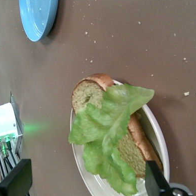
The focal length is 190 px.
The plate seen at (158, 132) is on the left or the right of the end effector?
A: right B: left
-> A
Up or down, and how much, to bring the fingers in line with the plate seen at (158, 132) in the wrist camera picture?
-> Up by 18 millimeters
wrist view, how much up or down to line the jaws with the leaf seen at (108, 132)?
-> Up by 8 millimeters
